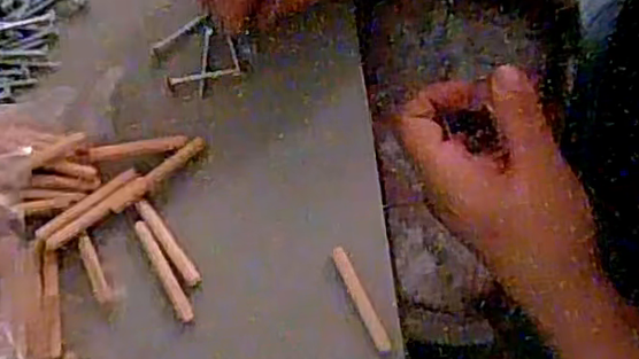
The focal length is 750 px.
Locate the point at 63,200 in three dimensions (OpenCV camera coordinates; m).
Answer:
(-0.113, 0.008, 0.346)

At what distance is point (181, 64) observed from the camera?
14.10 inches

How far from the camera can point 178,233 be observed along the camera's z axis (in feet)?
1.139

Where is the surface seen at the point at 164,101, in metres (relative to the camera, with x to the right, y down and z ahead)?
(-0.072, -0.037, 0.355)

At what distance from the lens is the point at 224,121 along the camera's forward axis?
0.354 m

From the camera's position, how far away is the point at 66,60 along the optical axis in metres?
0.366

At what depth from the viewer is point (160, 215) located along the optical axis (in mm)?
347

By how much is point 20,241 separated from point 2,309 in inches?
1.14

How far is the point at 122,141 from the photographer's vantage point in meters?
0.351

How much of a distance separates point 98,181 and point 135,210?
2.1 centimetres

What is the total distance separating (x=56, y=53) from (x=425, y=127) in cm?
18.1

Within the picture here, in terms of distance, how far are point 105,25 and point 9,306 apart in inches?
5.31

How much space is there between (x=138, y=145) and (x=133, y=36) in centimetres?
5.5

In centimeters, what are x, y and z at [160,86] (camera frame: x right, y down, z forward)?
(-7.4, -4.4, 35.6)

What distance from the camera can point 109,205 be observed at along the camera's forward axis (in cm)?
34.6

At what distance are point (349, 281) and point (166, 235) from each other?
3.36 inches

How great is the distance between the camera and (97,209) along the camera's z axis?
1.132 ft

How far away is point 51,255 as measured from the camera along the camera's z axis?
0.341m
